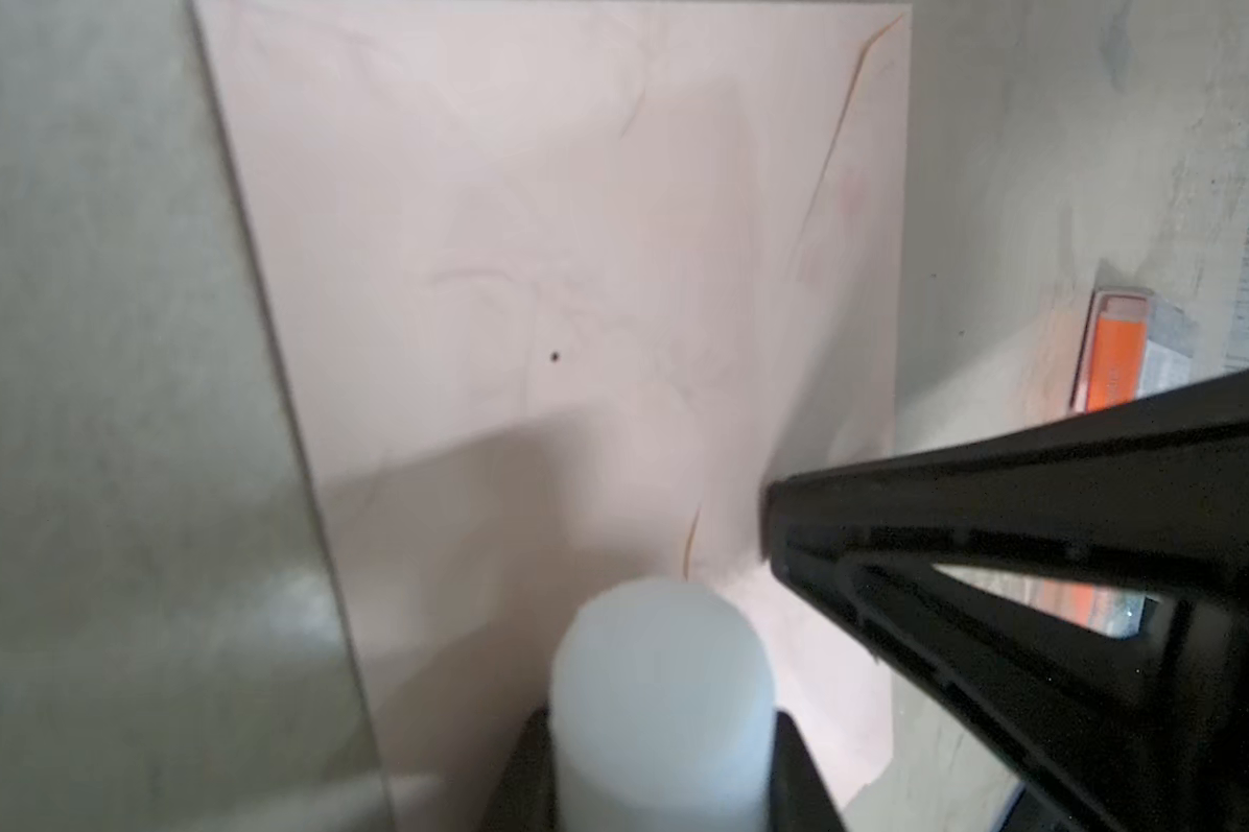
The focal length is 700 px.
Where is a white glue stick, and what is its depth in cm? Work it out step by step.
Pixel: (658, 671)
Opposite edges: (558, 789), (767, 789)
Size in the image = 767 − 558 = 209 px
True size ≈ 2.0 cm
Distance from the camera = focal length × true size / size in the image = 700 × 2.0 / 209 = 6.7 cm
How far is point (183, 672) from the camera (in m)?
0.066
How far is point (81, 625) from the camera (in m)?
0.060
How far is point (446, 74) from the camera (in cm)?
7.3
